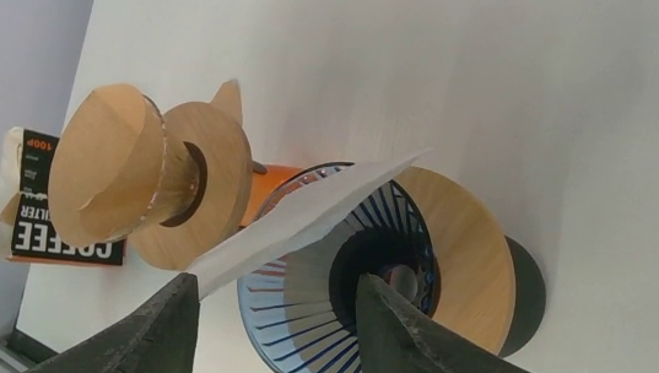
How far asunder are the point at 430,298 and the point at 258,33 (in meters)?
0.429

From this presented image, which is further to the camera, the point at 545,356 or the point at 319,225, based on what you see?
the point at 545,356

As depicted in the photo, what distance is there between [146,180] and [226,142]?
0.067 metres

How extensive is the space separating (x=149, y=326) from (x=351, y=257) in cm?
18.6

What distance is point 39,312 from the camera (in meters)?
0.680

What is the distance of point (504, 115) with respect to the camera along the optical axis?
1.305 feet

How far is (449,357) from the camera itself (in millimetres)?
87

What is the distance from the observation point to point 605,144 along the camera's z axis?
0.357 m

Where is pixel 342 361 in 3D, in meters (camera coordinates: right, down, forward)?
(0.006, 0.076, 0.228)

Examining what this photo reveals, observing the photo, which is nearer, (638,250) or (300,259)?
(300,259)

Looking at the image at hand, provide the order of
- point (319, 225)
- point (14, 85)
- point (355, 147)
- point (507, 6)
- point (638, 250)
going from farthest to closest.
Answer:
point (14, 85) > point (355, 147) > point (507, 6) > point (638, 250) > point (319, 225)

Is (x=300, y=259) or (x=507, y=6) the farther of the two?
(x=507, y=6)

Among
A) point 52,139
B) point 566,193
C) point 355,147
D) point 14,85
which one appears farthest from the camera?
point 14,85

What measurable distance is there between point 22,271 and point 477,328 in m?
0.772

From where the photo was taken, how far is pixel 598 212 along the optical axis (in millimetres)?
350

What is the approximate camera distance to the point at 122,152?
0.292 m

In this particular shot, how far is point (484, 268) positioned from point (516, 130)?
0.183m

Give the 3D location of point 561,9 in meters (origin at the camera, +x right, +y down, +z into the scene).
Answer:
(0.161, -0.124, 0.394)

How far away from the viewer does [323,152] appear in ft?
1.570

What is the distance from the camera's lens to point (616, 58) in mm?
366

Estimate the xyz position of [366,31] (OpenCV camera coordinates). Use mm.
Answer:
(31, -137, 482)

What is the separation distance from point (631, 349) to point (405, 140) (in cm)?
21.2

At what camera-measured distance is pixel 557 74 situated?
0.384 m
